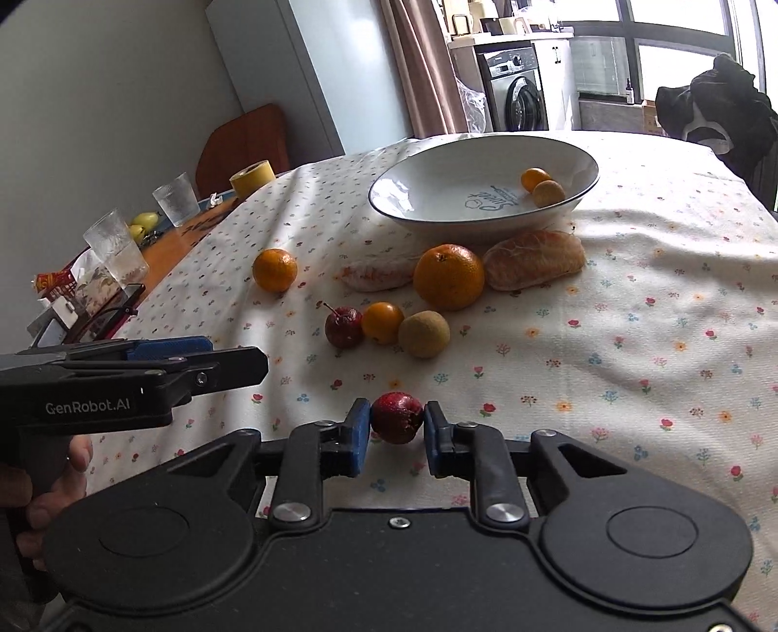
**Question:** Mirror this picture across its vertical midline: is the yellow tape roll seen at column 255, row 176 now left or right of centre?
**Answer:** right

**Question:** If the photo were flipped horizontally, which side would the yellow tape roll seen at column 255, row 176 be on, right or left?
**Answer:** right

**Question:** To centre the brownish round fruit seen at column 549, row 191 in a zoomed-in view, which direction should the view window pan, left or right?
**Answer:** right

